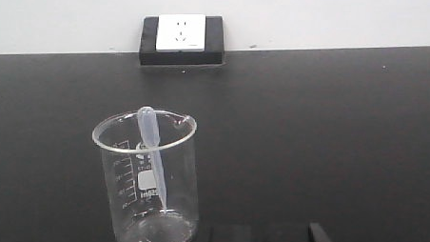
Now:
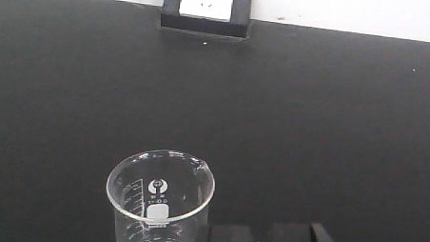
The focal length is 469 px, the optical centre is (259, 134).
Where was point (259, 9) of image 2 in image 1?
[231, 41]
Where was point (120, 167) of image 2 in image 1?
[105, 123]
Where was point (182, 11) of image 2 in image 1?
[159, 48]
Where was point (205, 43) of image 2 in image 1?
[183, 71]
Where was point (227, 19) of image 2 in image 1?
[202, 48]
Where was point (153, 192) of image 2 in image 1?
[141, 158]
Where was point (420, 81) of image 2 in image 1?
[392, 73]
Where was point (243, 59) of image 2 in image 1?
[221, 78]
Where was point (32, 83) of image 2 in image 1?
[20, 117]
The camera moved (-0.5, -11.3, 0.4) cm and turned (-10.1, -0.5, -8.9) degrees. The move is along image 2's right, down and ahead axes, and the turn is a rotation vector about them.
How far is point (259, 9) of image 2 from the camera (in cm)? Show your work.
Match in image 1: (231, 41)
Lens distortion: small
Without the rotation = (231, 41) rotated by (10.1, 0.5, 8.9) degrees = (256, -52)
Parallax in y = -52 - 9 = -61 px
Pixels from centre = -52 - 134 = -186 px
Depth = (focal length * move down - pixels from centre * move ahead) / parallax = (469 * (-11.3) - (-186) * 0.4) / (-61) = (-5299.7 - (-74.4)) / (-61) = -5225.3 / (-61) = 85.7 cm
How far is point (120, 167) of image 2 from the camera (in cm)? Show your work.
Match in image 1: (105, 123)
Lens distortion: small
Without the rotation = (105, 123) rotated by (10.1, 0.5, 8.9) degrees = (116, 15)
Parallax in y = 15 - 167 = -152 px
Pixels from centre = 15 - 134 = -119 px
Depth = (focal length * move down - pixels from centre * move ahead) / parallax = (469 * (-11.3) - (-119) * 0.4) / (-152) = (-5299.7 - (-47.6)) / (-152) = -5252.1 / (-152) = 34.6 cm
